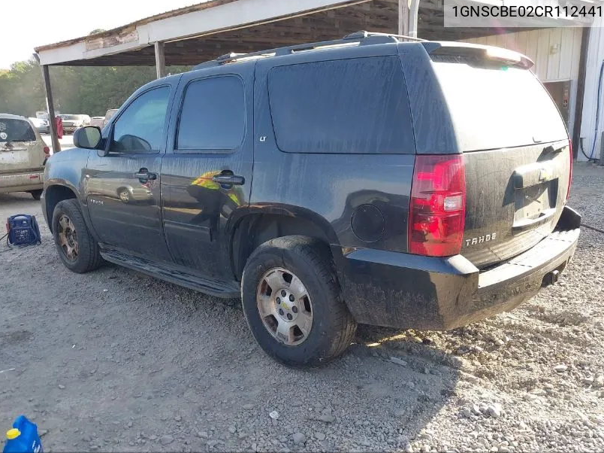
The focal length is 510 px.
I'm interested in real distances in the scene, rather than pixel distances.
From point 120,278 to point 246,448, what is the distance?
312cm

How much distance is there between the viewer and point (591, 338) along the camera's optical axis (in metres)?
3.55

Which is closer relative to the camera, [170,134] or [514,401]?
[514,401]

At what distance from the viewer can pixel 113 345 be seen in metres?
3.73

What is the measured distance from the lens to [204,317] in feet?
13.7

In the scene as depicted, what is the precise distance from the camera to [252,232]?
355 cm

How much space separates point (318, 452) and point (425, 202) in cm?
135

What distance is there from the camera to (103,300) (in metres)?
4.62

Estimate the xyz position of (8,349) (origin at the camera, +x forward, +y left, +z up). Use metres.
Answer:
(3.73, 2.15, -0.90)

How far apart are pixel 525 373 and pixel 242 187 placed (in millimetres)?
2140

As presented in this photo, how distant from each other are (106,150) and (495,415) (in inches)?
148

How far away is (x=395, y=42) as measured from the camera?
2.85 metres

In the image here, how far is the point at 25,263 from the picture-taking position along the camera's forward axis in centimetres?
582

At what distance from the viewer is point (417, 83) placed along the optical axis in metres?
2.67

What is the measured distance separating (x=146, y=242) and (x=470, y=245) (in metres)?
2.74

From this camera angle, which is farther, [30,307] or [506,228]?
[30,307]

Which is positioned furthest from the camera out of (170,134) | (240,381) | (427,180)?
(170,134)

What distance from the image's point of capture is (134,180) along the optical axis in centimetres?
422

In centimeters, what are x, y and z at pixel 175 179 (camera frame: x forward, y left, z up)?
(383, 95, 35)

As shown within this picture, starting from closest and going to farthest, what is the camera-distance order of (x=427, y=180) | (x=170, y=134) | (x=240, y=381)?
1. (x=427, y=180)
2. (x=240, y=381)
3. (x=170, y=134)

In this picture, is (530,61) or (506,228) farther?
(530,61)

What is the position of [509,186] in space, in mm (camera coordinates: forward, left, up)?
(2831, -1156, 219)

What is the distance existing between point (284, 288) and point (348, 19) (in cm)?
862
